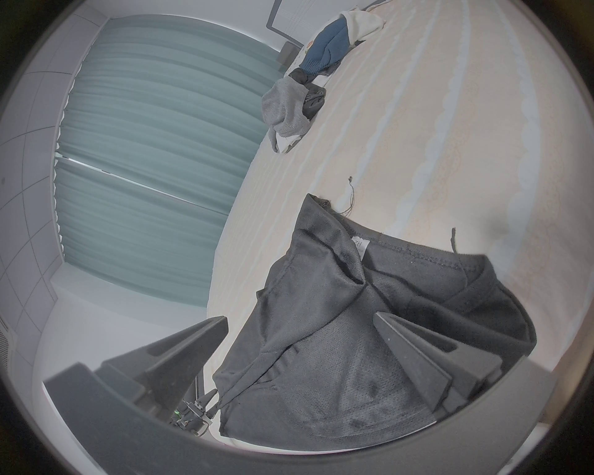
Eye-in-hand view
Question: How much farther into the scene does pixel (171, 134) lie than pixel (282, 251)? Answer in a sentence.
Answer: My estimate is 77.4 cm.

Question: Do you think pixel (222, 254) or pixel (380, 287) is closer to the camera? Answer in a sentence.
Answer: Pixel (380, 287) sits closer.

Question: depth from camera for pixel (240, 216)
Answer in a sentence.
Answer: It's roughly 72.8 cm from the lens.

Question: What's the depth to pixel (334, 121)? Answer in a sentence.
Answer: Pixel (334, 121) sits about 24.5 cm away.

Question: How far does pixel (414, 359) lie from the point of view of this shot? Tell me briefly.
Answer: 4.8 cm or so.

